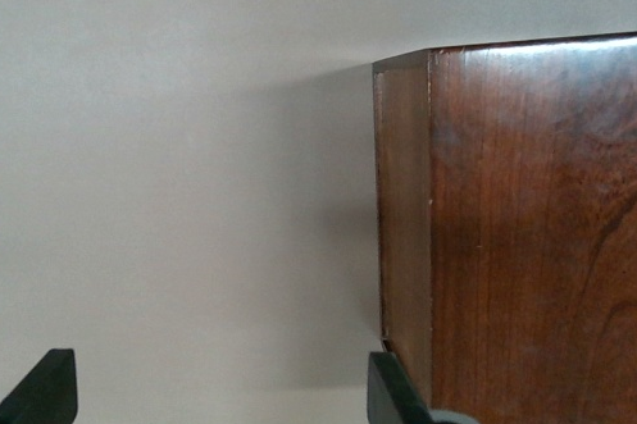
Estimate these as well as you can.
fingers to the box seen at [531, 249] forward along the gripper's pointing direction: 22 cm.
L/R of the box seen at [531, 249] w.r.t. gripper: Right.
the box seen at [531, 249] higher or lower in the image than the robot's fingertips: Higher.
